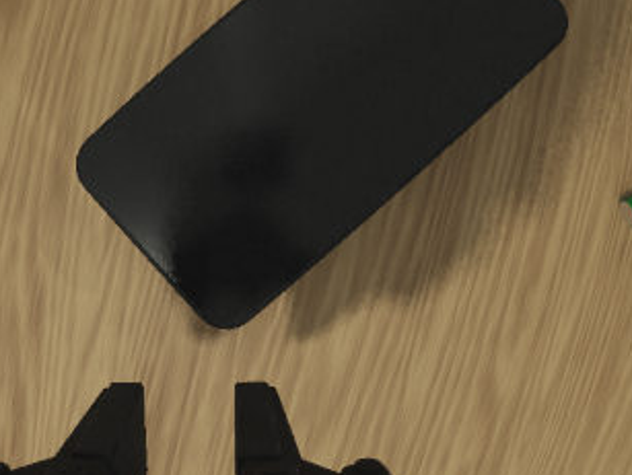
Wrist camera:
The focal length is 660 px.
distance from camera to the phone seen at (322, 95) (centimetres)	20.1
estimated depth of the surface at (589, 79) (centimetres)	21.7
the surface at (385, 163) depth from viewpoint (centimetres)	20.5
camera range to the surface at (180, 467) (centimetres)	21.9
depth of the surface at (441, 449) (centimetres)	22.7
